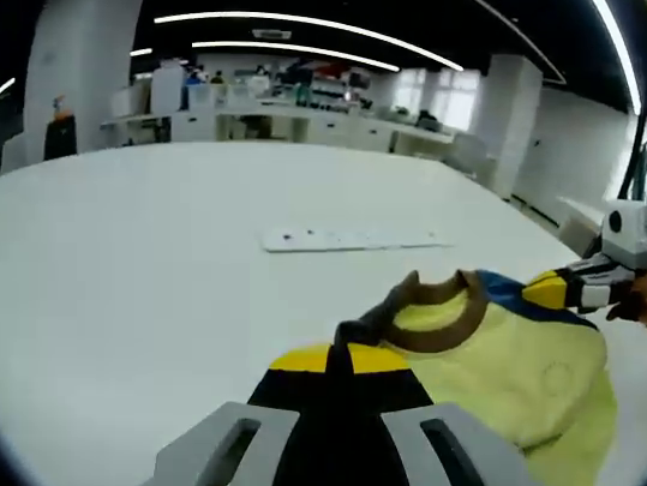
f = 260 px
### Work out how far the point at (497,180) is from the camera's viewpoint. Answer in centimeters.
about 343.7 cm

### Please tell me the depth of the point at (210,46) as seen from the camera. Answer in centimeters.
about 455.0 cm

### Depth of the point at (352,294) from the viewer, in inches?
about 9.5 in

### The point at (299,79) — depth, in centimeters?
about 523.5 cm

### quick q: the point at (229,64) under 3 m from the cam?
no

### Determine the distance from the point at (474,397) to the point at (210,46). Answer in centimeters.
about 737.9 cm

